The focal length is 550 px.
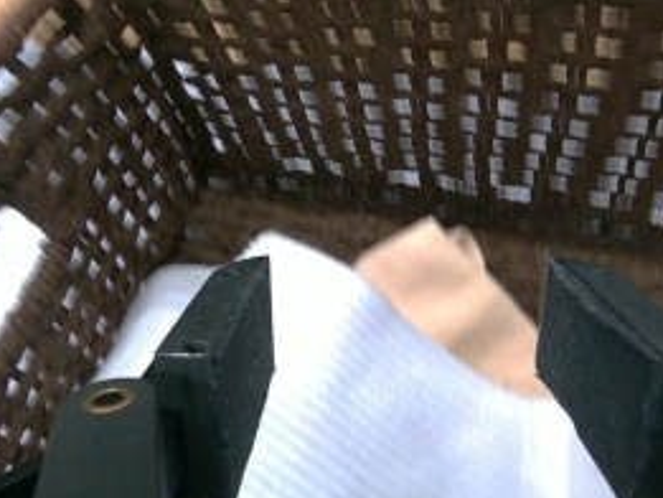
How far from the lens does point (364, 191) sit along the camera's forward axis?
0.254 metres

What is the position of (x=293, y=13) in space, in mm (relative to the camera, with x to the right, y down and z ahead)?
(-12, -78, 185)

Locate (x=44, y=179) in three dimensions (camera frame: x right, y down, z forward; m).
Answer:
(-0.084, -0.020, 0.166)

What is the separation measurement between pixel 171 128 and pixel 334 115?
0.067m

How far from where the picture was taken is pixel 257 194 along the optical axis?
0.856 ft

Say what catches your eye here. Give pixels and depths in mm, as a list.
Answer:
- tan sock [450,293]: 195 mm
- white sock [382,463]: 142 mm

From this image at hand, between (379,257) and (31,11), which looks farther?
(379,257)

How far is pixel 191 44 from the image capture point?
0.207 m

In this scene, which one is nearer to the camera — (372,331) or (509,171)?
(372,331)

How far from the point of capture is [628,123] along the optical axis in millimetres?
186

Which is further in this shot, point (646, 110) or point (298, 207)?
point (298, 207)

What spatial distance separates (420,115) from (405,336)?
0.093 meters

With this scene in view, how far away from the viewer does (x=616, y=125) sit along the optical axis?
0.188 meters

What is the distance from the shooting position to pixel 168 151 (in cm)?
23.0

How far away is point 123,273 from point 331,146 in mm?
99

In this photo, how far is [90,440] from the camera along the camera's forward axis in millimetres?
62

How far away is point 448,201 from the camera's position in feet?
0.808

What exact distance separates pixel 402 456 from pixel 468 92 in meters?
0.125
